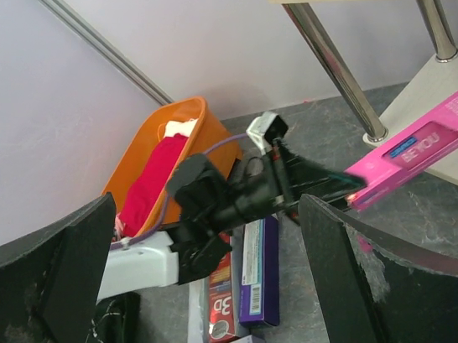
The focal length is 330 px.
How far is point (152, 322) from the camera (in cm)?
68.6
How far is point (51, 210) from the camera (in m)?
0.775
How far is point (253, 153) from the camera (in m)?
0.775
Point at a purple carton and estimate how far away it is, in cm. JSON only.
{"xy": [259, 291], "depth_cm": 51.0}
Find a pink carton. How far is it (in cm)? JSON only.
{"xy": [451, 123], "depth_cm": 32.9}
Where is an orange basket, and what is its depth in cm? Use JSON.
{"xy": [209, 131], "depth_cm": 70.6}
